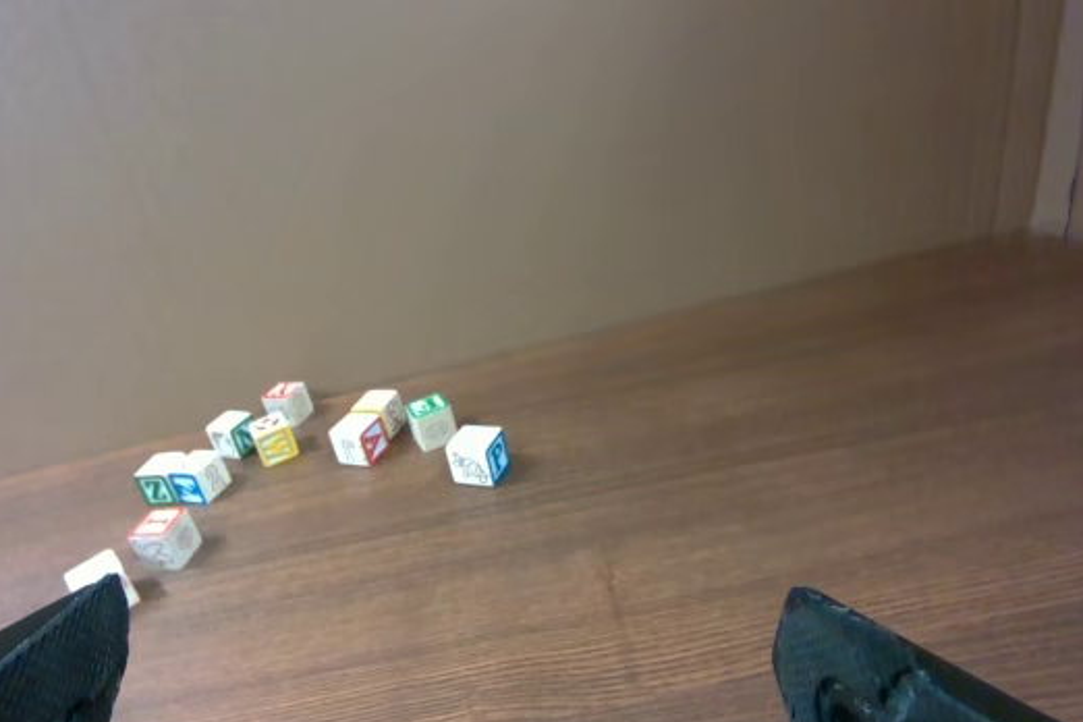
<question>If a sheet were pulled sideways across the picture so it covered the pale cube at pixel x=285, y=401 before the plain engraved cube at pixel x=480, y=447, which side would it come from, left or right?</question>
<answer>Left.</answer>
<question>In which direction, leftward or rightward from the camera, would a sideways sweep of the plain engraved cube at pixel x=480, y=447 bring it into contact with the pale cube at pixel x=285, y=401?</question>
<answer>Leftward.</answer>
